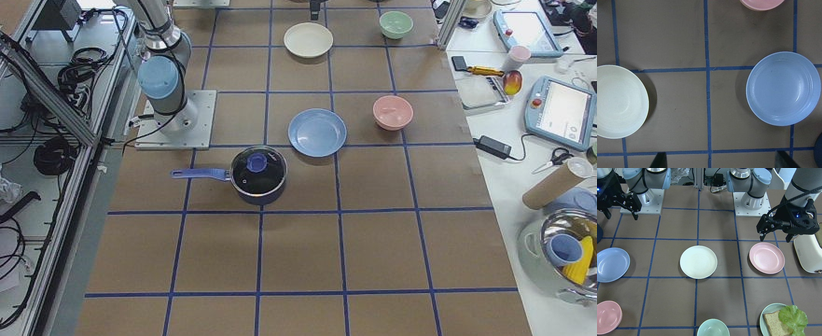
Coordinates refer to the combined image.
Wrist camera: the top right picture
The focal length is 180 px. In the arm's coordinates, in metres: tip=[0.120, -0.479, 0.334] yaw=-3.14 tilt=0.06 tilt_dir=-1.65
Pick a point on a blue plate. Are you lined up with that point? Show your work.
Blue plate: at (782, 88)
Going straight down, the gripper lands at: (710, 105)
Gap right in the picture ≈ 0.201 m
Gap up in the picture ≈ 0.044 m
Picture right, in the arm's axes = (cos(yaw), sin(yaw)) = (cos(-3.14), sin(-3.14)) = (-1.000, -0.002)
Picture up, in the arm's axes = (-sin(yaw), cos(yaw)) = (0.002, -1.000)
Move = gap right × picture right + gap up × picture up = 0.201 × (-1.000, -0.002) + 0.044 × (0.002, -1.000) = (-0.201, -0.044) m
Goal = tip + move = (0.120, -0.479) + (-0.201, -0.044) = (-0.081, -0.523) m
Length of the move = √((-0.201)² + (-0.044)²) = 0.206 m
Lined up (within 0.02 m)? 0.206 ≥ 0.02, so no
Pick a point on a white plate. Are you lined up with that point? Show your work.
White plate: at (614, 100)
Going straight down, the gripper lands at: (710, 105)
Gap right in the picture ≈ -0.268 m
Gap up in the picture ≈ 0.019 m
Picture right, in the arm's axes = (cos(yaw), sin(yaw)) = (cos(-3.14), sin(-3.14)) = (-1.000, -0.002)
Picture up, in the arm's axes = (-sin(yaw), cos(yaw)) = (0.002, -1.000)
Move = gap right × picture right + gap up × picture up = -0.268 × (-1.000, -0.002) + 0.019 × (0.002, -1.000) = (0.268, -0.018) m
Goal = tip + move = (0.120, -0.479) + (0.268, -0.018) = (0.388, -0.497) m
Length of the move = √(0.268² + (-0.018)²) = 0.269 m
Lined up (within 0.02 m)? 0.269 ≥ 0.02, so no
